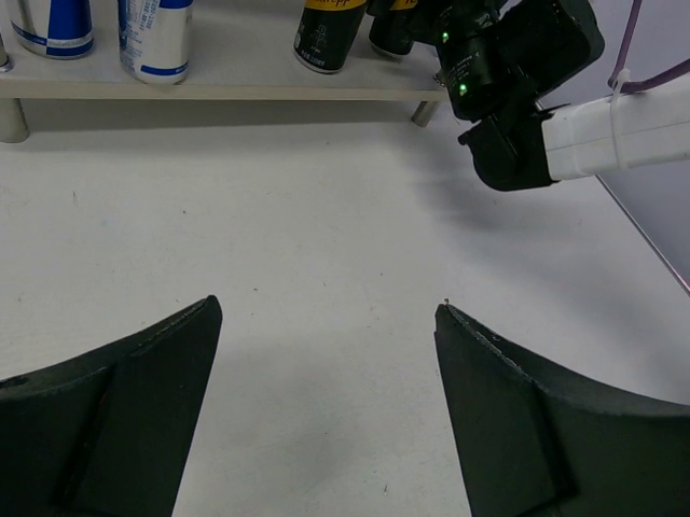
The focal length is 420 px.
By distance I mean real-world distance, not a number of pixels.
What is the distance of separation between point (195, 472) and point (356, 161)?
353mm

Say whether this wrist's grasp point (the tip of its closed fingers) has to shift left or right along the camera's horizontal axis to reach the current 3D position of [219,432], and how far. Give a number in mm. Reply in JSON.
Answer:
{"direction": "left", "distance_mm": 77}

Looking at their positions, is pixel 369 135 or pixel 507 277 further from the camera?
pixel 369 135

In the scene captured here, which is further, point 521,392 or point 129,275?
point 129,275

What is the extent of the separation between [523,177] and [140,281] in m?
0.32

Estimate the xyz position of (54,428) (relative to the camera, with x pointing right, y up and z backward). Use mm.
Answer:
(-45, -26, -65)

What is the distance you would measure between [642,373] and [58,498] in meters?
0.55

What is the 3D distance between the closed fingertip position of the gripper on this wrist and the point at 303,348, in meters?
0.20

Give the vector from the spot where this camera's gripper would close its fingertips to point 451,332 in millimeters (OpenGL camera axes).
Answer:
(39, -4, 20)

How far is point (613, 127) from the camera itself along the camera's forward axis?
30.5 cm

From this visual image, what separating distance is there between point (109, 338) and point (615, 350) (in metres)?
0.50

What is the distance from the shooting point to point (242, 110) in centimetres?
46.6

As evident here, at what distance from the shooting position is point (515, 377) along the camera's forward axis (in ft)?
0.27

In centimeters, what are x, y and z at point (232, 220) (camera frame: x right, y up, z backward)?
(-10.0, 3.7, -38.0)

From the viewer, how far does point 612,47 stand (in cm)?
72.2

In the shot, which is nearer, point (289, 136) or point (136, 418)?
point (136, 418)

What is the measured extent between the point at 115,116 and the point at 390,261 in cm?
29.8

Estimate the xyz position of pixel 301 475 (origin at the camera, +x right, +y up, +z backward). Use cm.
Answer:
(-2.9, -14.5, -28.4)

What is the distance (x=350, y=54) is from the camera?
19.20 inches

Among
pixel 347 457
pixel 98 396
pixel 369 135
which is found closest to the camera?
pixel 98 396

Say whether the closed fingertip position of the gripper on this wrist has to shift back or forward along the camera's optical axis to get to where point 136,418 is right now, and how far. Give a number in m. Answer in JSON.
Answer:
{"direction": "back", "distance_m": 0.059}

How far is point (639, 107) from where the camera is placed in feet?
0.95

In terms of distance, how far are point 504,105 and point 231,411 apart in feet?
1.06

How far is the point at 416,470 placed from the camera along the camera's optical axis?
1.030 feet

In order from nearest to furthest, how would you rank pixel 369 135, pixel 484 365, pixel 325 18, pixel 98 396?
pixel 98 396 < pixel 484 365 < pixel 325 18 < pixel 369 135

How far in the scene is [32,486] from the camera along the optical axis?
0.06 metres

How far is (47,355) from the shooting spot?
27.0 cm
